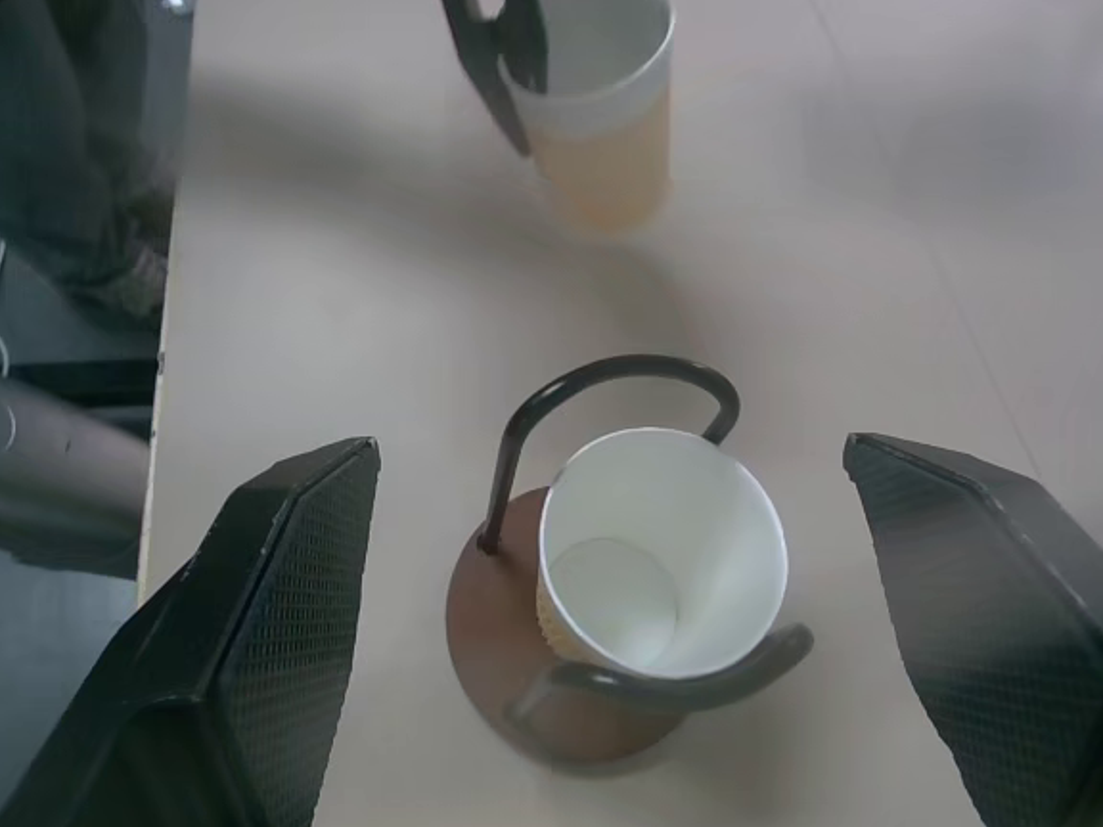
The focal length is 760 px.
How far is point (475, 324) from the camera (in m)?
0.35
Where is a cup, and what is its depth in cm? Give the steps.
Pixel: (600, 123)
Opposite edges: (514, 98), (669, 104)
Size in pixels = sqrt((669 - 514)^2 + (104 - 98)^2) = 155 px
Real size ≈ 6.2 cm
Distance = focal length * real size / size in pixels = 760 * 6.2 / 155 = 30.4 cm
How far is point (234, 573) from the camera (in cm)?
6.6
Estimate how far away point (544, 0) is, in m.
0.29
